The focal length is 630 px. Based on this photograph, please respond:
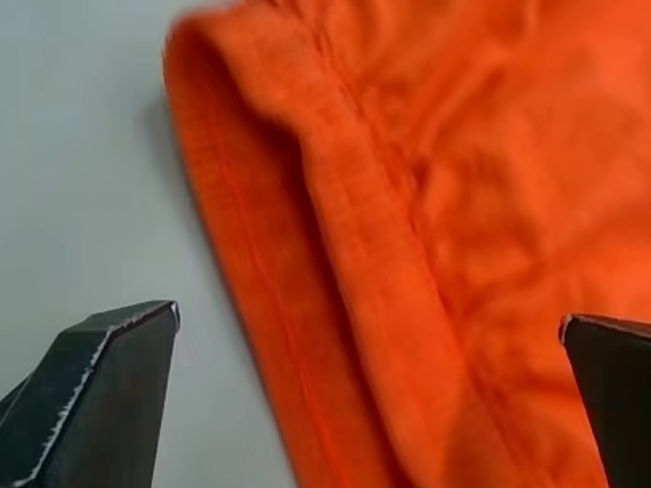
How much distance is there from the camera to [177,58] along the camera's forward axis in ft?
0.474

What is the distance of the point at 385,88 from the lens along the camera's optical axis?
0.156m

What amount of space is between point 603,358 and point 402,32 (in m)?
0.102

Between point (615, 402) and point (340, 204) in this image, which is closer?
point (615, 402)

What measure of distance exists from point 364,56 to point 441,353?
0.244 ft

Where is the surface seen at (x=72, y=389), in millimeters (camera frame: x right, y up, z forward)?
(-27, -15, 65)

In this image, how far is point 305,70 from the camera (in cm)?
14.7

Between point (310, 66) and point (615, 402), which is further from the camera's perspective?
point (310, 66)

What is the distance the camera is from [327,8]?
158 millimetres

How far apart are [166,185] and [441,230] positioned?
64mm

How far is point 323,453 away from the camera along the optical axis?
12.9cm

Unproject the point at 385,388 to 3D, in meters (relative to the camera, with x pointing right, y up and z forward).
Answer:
(0.013, -0.030, 0.130)

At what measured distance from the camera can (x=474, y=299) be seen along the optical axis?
0.148m

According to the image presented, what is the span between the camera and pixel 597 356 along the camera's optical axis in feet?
0.296

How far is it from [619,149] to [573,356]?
9.2 centimetres

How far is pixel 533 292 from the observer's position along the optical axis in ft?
0.491

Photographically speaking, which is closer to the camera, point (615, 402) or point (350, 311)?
point (615, 402)

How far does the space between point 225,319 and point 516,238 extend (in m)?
0.073

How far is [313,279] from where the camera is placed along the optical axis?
0.453 ft

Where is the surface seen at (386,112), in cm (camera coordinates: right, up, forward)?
(1.5, 3.2, 15.3)
